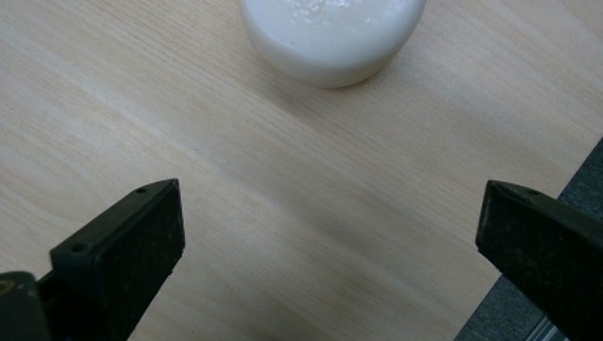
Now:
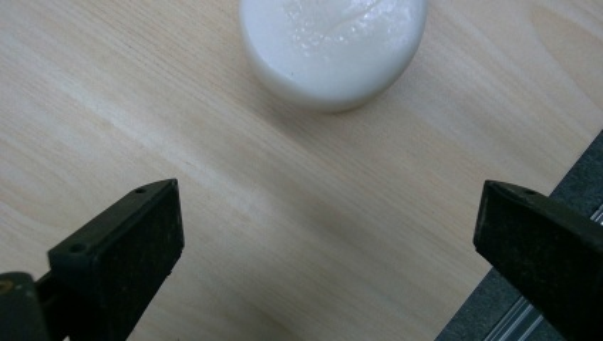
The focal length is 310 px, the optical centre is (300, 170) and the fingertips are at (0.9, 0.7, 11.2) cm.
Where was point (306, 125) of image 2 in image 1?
[313, 104]
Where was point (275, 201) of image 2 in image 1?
[285, 184]
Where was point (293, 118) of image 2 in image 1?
[299, 98]
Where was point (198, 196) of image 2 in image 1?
[207, 183]
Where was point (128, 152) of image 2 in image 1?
[138, 142]
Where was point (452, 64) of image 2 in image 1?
[464, 31]
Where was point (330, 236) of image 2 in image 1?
[343, 220]
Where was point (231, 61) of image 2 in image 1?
[235, 45]
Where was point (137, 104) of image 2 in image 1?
[145, 94]
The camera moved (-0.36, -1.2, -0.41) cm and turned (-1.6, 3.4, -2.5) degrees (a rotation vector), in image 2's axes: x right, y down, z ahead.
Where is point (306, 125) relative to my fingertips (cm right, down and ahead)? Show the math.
In image 1: (313, 104)
Lens distortion: small
Corrected for the turn = (313, 104) rotated by (1.6, -3.4, 2.5) degrees = (298, 95)
Disparity in y = 95 − 125 = -30 px
Pixels from centre = 95 − 170 = -75 px
Depth = (focal length × move down − pixels from centre × move ahead) ÷ disparity = (310 × (-1.2) − (-75) × (-0.41)) ÷ (-30) = (-372 − 30.75) ÷ (-30) = -402.75 ÷ (-30) = 13.4 cm
Right of the camera = (x − centre x) × depth ÷ focal length = (306 − 300) × 13.4 ÷ 310 = 0.3 cm
Down from the camera = (y − centre y) × depth ÷ focal length = (125 − 170) × 13.4 ÷ 310 = -1.9 cm
From the fingertips = (right, down, depth) − fingertips = (0.3, -1.9, 13.4) − (0.9, 0.7, 11.2) = (-0.6, -2.6, 2.2) cm
Between the fingers? no
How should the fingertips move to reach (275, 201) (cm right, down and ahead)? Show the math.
In image 1: (285, 184)
Lens distortion: small
Corrected for the turn = (285, 184) rotated by (1.6, -3.4, 2.5) degrees = (266, 174)
Disparity in y = 174 − 201 = -27 px
Pixels from centre = 174 − 170 = 4 px
Depth = (focal length × move down − pixels from centre × move ahead) ÷ disparity = (310 × (-1.2) − 4 × (-0.41)) ÷ (-27) = (-372 − (-1.64)) ÷ (-27) = -370.36 ÷ (-27) = 13.7 cm
Right of the camera = (x − centre x) × depth ÷ focal length = (275 − 300) × 13.7 ÷ 310 = -1.1 cm
Down from the camera = (y − centre y) × depth ÷ focal length = (201 − 170) × 13.7 ÷ 310 = 1.4 cm
From the fingertips = (right, down, depth) − fingertips = (-1.1, 1.4, 13.7) − (0.9, 0.7, 11.2) = (-2.0, 0.7, 2.5) cm
Between the fingers? no
